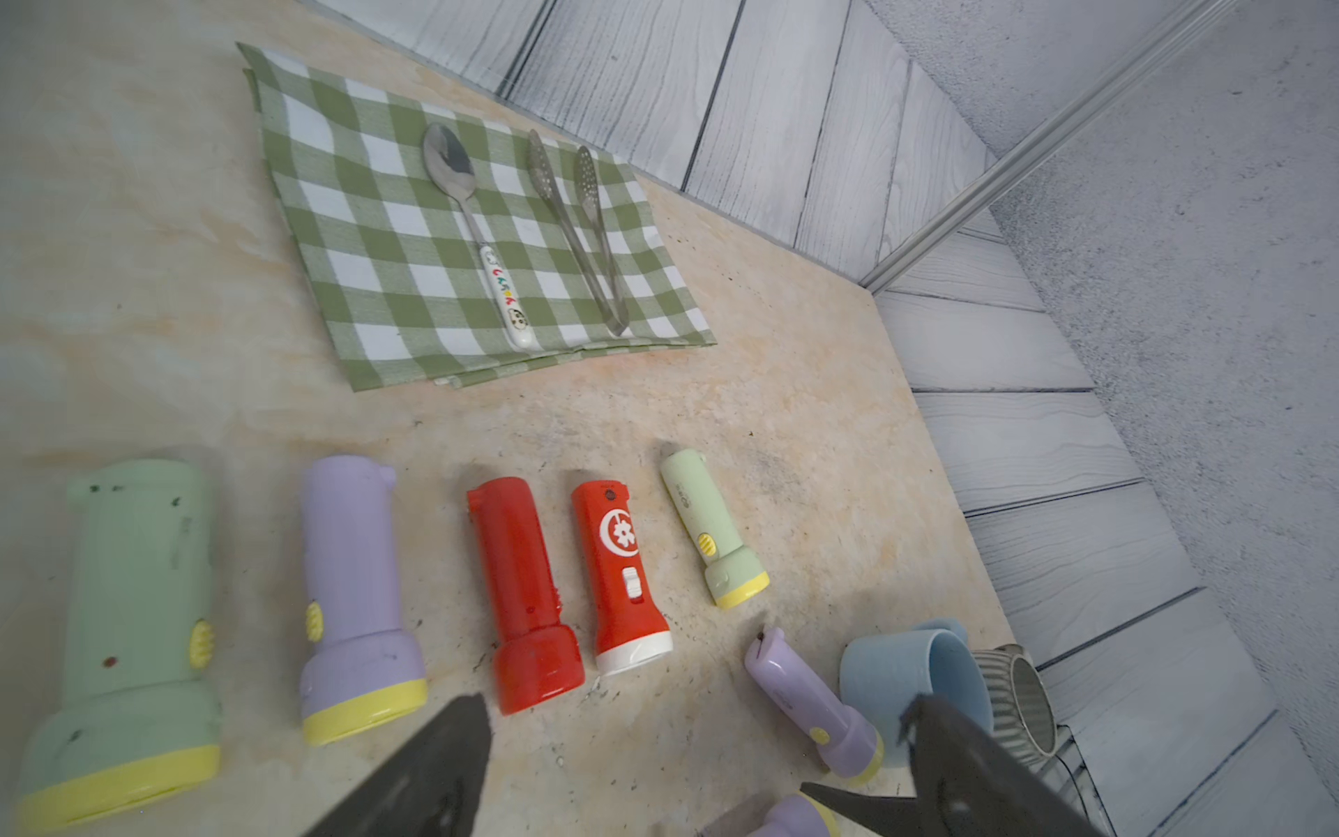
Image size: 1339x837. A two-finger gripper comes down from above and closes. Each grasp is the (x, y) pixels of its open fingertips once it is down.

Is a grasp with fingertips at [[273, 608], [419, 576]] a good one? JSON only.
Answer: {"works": true}

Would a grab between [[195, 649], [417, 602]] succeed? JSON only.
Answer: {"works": false, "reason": "blocked"}

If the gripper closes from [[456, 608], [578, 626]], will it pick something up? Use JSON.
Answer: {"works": true}

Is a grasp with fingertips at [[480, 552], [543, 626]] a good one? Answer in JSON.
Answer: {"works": false, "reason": "too_narrow"}

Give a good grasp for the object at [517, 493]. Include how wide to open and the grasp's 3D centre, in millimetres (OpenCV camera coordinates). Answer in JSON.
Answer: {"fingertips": [[460, 617], [563, 585]], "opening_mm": 61, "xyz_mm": [-99, 85, 272]}

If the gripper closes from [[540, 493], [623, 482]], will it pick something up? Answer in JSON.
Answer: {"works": false, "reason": "off_balance"}

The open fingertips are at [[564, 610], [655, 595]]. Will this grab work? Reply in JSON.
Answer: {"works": true}

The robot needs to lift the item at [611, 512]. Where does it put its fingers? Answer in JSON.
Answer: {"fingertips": [[559, 601], [644, 550]]}

